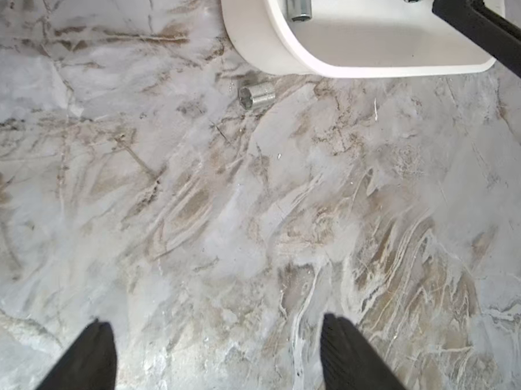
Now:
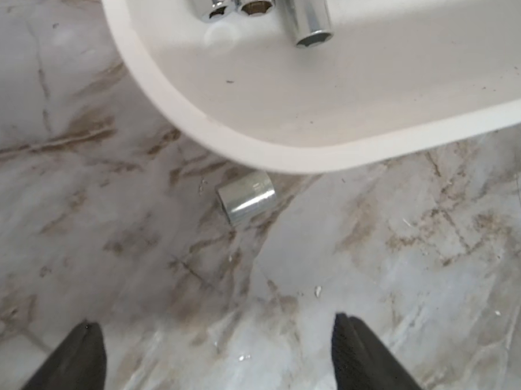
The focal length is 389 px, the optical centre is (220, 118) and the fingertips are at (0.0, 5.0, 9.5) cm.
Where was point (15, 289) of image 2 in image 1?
[124, 122]
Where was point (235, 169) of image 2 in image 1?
[249, 81]
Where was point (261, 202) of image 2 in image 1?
[266, 100]
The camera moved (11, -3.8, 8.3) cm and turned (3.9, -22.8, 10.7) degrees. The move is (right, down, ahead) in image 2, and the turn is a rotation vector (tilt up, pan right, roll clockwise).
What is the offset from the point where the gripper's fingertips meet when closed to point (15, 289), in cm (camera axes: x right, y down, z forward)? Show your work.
In image 1: (124, 122)
Lens distortion: small
Without the rotation = (124, 122) rotated by (-3.9, 22.8, -10.7) degrees = (285, 152)
Parallax in x = 285 − 15 = 270 px
Pixels from centre = 285 − 220 = 65 px
Depth = (focal length × move right − pixels from centre × move ahead) ÷ parallax = (389 × 11 − 65 × 8.3) ÷ 270 = (4279 − 539.5) ÷ 270 = 3739.5 ÷ 270 = 13.8 cm
Right of the camera ≈ -7.2 cm
Down from the camera ≈ 5.7 cm
Offset = (right, down, depth) − fingertips = (-7.2, 5.7, 13.8) − (0.0, 5.0, 9.5) = (-7.2, 0.7, 4.3) cm
Between the fingers? no
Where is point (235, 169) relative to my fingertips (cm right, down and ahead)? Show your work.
In image 1: (249, 81)
Lens distortion: small
Without the rotation = (249, 81) rotated by (-3.9, 22.8, -10.7) degrees = (411, 84)
Parallax in x = 411 − 235 = 176 px
Pixels from centre = 411 − 220 = 191 px
Depth = (focal length × move right − pixels from centre × move ahead) ÷ parallax = (389 × 11 − 191 × 8.3) ÷ 176 = (4279 − 1585.3) ÷ 176 = 2693.7 ÷ 176 = 15.3 cm
Right of the camera = (x − centre x) × depth ÷ focal length = (235 − 220) × 15.3 ÷ 389 = 0.6 cm
Down from the camera = (y − centre y) × depth ÷ focal length = (169 − 118) × 15.3 ÷ 389 = 2.0 cm
Offset = (right, down, depth) − fingertips = (0.6, 2.0, 15.3) − (0.0, 5.0, 9.5) = (0.6, -3.0, 5.8) cm
Between the fingers? no
